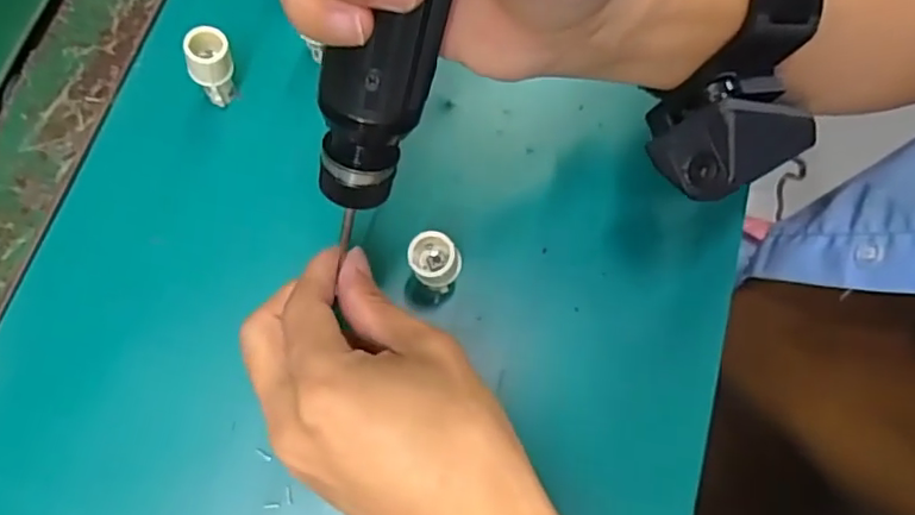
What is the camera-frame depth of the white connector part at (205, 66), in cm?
31.7
